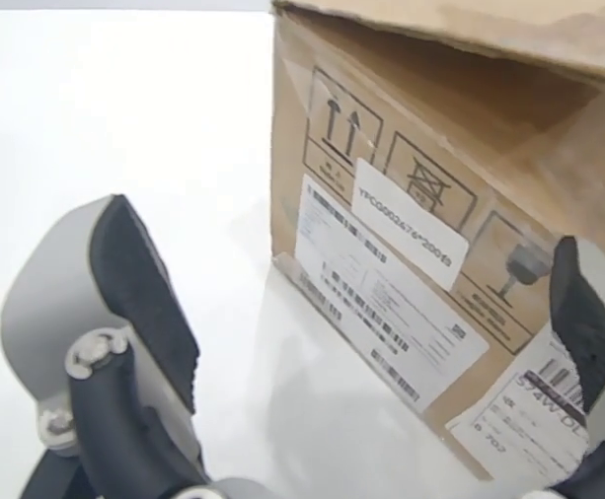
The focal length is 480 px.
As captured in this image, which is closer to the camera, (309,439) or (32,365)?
(32,365)

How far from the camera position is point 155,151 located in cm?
33.1

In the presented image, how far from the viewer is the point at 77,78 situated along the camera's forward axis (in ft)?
1.194

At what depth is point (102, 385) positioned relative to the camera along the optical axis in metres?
0.079

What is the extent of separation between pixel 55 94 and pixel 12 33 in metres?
0.086

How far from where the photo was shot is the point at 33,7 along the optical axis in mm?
1485

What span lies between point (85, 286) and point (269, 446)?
175 mm

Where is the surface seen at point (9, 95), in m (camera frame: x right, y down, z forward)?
(-0.208, -0.110, 0.350)

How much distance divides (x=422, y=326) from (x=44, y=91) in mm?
322

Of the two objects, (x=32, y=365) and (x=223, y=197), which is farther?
(x=223, y=197)

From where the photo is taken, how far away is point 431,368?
0.201 metres

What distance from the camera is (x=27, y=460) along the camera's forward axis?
23.0 centimetres

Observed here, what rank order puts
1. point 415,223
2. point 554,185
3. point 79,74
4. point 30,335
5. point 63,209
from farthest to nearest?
1. point 79,74
2. point 63,209
3. point 415,223
4. point 554,185
5. point 30,335

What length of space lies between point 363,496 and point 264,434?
0.054 m

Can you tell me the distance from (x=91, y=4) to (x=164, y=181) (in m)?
1.527

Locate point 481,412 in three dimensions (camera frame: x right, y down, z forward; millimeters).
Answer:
(73, 67, 189)

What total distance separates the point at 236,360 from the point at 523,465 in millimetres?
145

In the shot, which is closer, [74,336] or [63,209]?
[74,336]

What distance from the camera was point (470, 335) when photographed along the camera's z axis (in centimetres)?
16.6

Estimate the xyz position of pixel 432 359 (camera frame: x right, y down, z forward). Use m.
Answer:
(0.055, 0.046, 0.196)

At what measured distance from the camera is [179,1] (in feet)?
5.129

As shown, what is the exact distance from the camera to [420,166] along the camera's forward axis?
0.138 m

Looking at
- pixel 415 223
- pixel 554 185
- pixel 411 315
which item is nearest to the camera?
pixel 554 185
